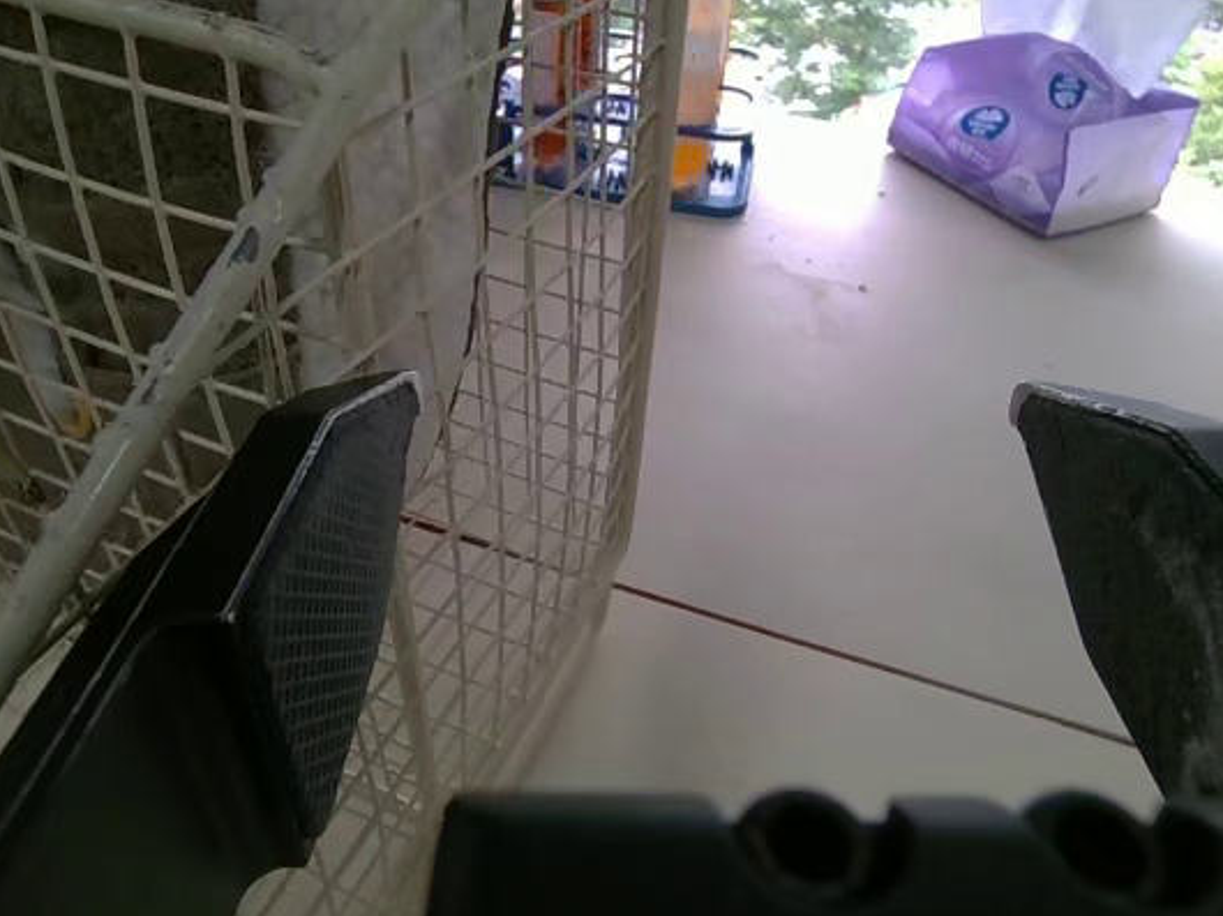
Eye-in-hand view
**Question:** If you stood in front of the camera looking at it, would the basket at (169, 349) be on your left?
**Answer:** no

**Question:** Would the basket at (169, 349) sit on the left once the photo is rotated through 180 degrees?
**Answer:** no

